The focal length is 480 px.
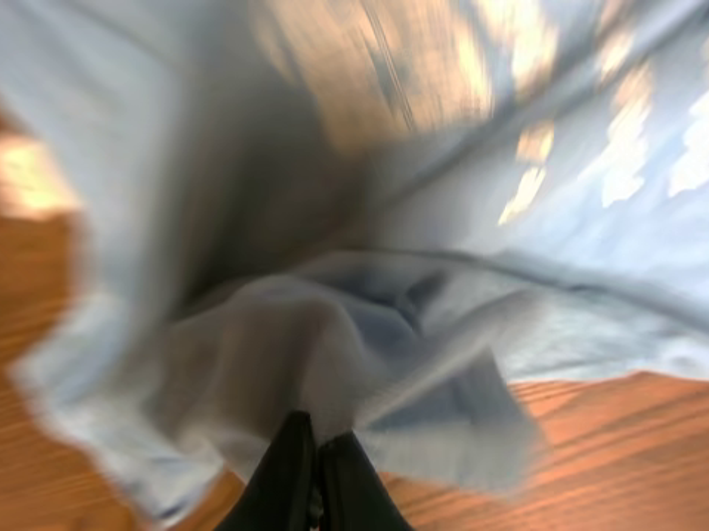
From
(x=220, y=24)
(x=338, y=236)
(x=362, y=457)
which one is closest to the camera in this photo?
(x=362, y=457)

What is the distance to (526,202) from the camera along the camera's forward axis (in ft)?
0.515

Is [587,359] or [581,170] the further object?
[587,359]

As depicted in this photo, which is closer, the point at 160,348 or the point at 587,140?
the point at 587,140

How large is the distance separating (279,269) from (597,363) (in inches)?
4.83

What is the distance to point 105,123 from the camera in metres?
0.149

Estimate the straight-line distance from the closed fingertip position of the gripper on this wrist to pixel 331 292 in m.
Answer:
0.080

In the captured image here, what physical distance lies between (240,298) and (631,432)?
166mm

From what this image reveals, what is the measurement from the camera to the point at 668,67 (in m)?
0.140

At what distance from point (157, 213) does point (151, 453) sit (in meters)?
0.115

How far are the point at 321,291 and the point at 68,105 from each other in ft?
0.338

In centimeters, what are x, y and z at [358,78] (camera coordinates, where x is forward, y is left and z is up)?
(14.3, -0.1, 5.5)

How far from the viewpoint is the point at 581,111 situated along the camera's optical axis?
0.476ft

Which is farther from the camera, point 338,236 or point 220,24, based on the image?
point 338,236

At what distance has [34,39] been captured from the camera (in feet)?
0.455

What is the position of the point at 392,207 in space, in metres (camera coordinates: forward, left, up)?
(0.160, -0.012, 0.019)

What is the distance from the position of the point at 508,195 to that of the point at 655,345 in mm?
82

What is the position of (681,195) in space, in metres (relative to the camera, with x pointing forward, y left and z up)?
(0.156, -0.102, 0.022)

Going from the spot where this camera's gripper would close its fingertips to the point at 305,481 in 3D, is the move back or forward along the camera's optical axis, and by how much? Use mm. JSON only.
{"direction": "back", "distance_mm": 26}

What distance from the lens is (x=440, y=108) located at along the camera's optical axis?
146mm

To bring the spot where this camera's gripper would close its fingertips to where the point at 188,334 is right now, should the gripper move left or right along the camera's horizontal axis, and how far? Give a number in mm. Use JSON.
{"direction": "left", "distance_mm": 56}

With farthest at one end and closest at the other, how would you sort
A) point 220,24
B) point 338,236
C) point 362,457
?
point 338,236 > point 220,24 > point 362,457

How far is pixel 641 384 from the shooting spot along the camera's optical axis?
0.190 m

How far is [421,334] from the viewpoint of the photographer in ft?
0.583

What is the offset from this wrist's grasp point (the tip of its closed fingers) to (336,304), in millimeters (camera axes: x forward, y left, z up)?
(71, -1, 20)

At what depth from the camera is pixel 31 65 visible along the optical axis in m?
0.142
